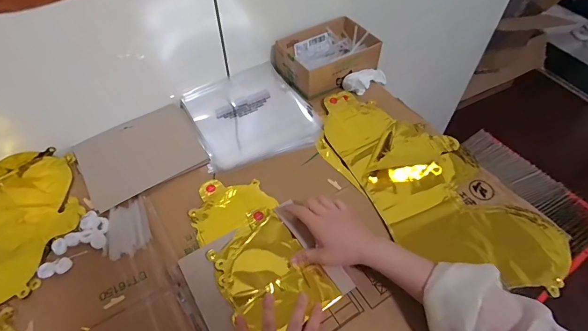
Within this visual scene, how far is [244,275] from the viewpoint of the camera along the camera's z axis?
49.4 centimetres

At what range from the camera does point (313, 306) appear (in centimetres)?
47.8

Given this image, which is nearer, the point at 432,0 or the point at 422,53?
the point at 432,0

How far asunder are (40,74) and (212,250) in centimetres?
41.1

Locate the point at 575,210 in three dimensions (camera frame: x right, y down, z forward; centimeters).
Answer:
(69.1, 11.1, 90.0)

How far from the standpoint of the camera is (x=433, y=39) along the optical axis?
146.6cm

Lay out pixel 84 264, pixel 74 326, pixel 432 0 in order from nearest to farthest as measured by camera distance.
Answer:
pixel 74 326 → pixel 84 264 → pixel 432 0

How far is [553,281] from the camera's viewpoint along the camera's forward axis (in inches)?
20.22

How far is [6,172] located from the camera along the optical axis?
0.60 metres

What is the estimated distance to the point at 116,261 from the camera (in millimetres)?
504

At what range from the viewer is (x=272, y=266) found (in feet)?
1.66

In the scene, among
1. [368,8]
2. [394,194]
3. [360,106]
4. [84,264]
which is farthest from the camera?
[368,8]

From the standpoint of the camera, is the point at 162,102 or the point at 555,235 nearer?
the point at 555,235

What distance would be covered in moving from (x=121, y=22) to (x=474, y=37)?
4.176 feet

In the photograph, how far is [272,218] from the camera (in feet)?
1.78

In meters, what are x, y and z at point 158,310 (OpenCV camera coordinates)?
(-0.180, 0.192, 0.469)

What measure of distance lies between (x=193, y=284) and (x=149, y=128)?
0.33 m

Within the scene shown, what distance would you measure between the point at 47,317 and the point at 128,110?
388 mm

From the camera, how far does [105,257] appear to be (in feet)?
1.66

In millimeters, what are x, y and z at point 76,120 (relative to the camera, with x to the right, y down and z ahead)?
(-402, -83, 636)

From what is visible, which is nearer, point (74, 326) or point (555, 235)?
point (74, 326)

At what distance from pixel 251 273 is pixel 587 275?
189.0 cm

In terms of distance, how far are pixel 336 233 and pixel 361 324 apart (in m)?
0.12
